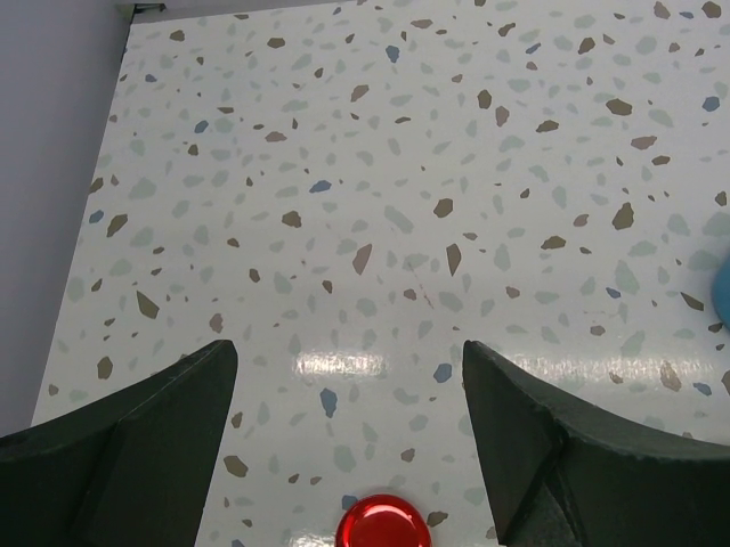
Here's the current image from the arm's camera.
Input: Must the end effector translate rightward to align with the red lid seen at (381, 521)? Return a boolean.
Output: true
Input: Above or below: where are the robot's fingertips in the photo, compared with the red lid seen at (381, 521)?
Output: above
